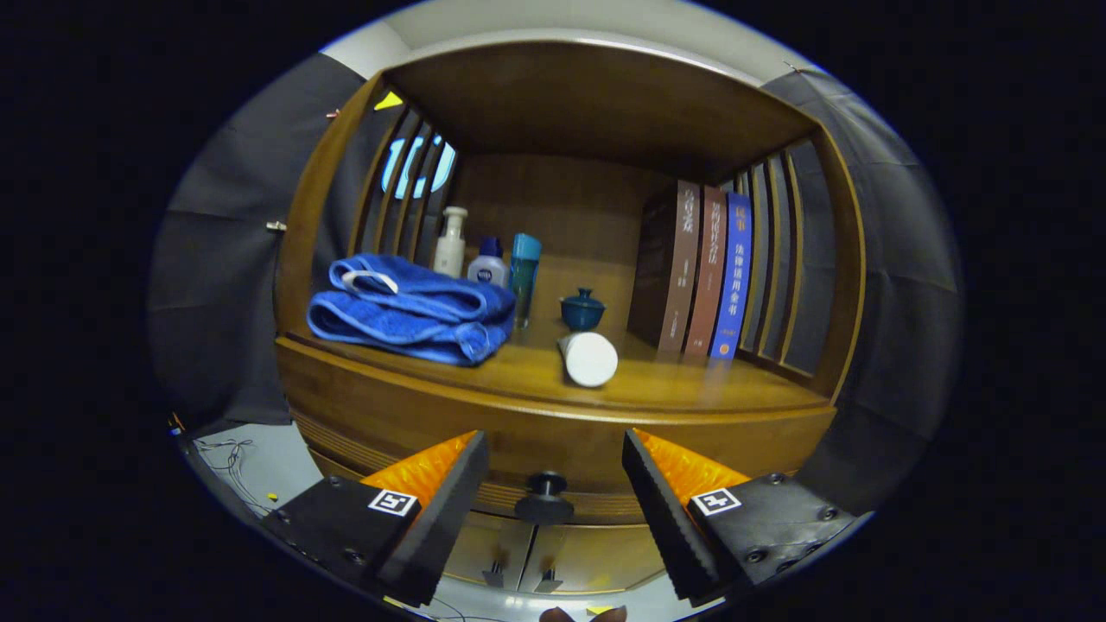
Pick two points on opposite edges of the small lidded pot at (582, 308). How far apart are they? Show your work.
Actual size: about 6.5 cm
Edge pixels: (563, 324), (600, 301)
Size in the image = sqrt((600 - 563)^2 + (324 - 301)^2) = 44 px
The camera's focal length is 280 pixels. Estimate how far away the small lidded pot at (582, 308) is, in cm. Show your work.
Distance from the camera = focal length * actual size / size in the image = 280 * 6.5 / 44 = 41.4 cm
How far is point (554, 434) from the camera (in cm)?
15.2
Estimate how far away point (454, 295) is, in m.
0.228
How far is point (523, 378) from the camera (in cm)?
19.4
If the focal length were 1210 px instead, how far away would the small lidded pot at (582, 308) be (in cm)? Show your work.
Distance from the camera = focal length * actual size / size in the image = 1210 * 6.5 / 44 = 178.8 cm
